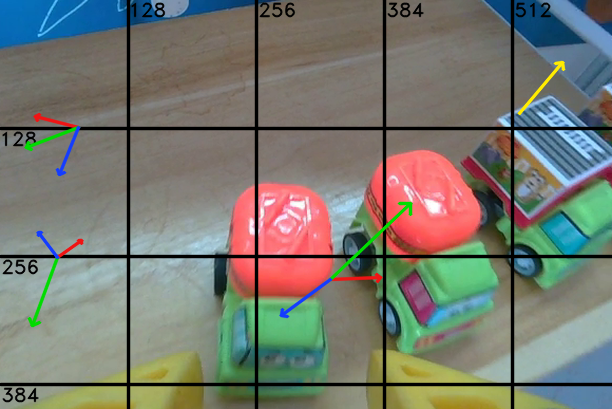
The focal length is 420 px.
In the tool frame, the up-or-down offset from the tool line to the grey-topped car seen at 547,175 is 3.1 centimetres up.
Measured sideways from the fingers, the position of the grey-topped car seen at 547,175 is 7.5 centimetres to the right.
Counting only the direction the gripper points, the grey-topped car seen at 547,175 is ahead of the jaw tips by 4.3 centimetres.
